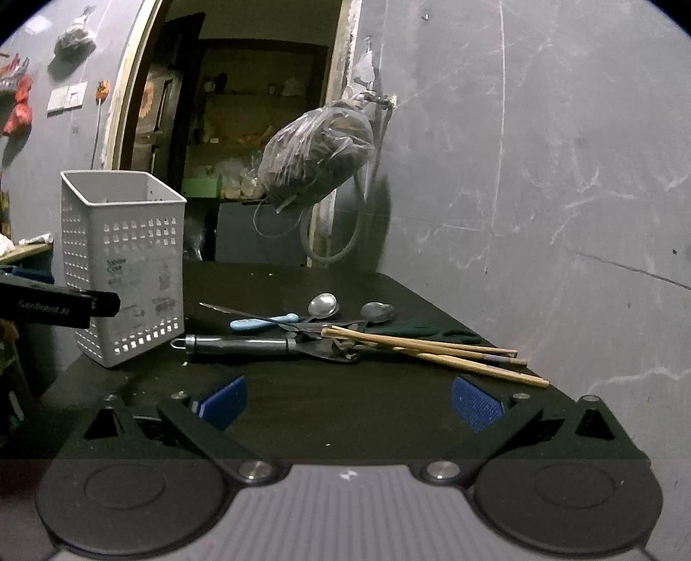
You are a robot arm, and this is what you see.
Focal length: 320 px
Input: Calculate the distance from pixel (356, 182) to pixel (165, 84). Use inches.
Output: 55.5
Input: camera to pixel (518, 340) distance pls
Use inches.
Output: 14.1
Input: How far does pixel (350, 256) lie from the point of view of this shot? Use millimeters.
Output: 952
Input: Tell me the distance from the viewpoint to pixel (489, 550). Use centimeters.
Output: 3.1
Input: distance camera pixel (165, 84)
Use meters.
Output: 1.285
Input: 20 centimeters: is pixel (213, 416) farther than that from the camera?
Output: no
